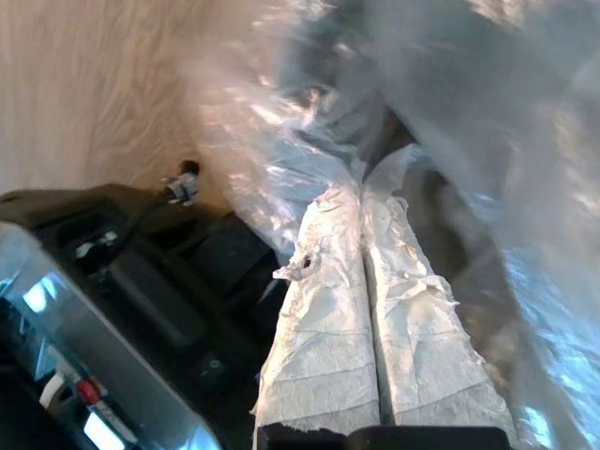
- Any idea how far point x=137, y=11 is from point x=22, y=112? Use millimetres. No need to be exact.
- 340 mm
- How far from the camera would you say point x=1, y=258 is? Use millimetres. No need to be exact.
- 435 mm
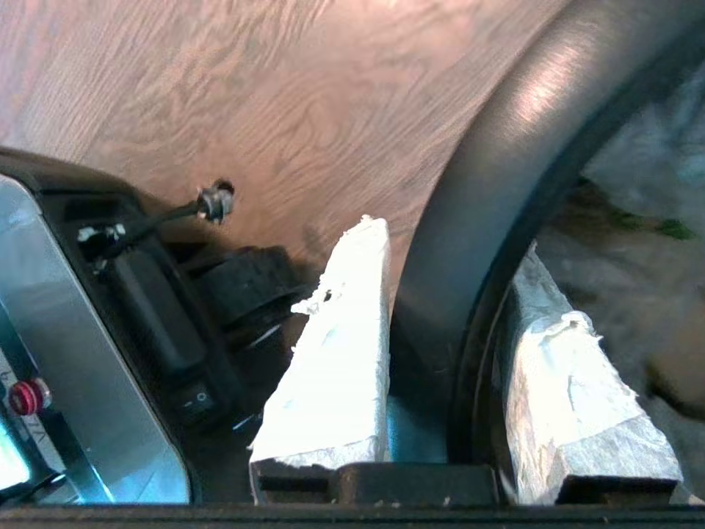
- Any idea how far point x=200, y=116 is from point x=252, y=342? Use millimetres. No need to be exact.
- 289 mm
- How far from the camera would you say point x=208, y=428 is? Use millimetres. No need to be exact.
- 356 mm
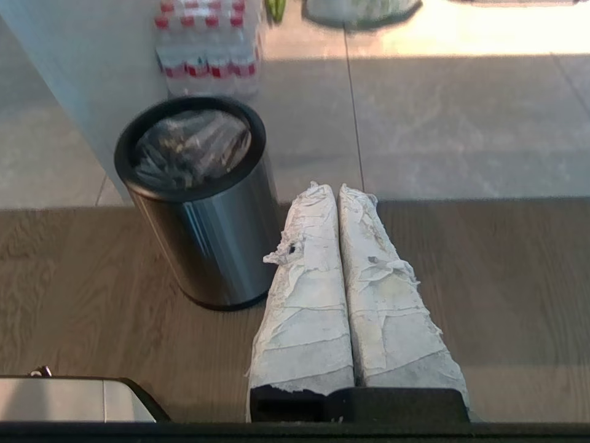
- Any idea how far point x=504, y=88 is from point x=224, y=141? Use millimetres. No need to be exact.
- 890 mm
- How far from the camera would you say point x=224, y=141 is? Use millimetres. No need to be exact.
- 589 mm
